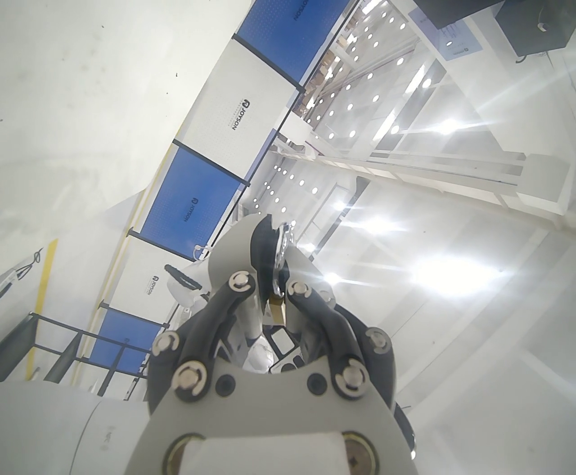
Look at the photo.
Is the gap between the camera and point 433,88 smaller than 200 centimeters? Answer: no
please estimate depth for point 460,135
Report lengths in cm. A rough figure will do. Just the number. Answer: 404
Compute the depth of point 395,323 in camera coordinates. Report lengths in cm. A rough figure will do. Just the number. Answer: 507
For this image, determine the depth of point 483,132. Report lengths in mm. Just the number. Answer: 3646
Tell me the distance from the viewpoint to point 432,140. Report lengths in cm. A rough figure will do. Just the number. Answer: 450
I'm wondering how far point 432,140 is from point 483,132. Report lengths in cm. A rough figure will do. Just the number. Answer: 97
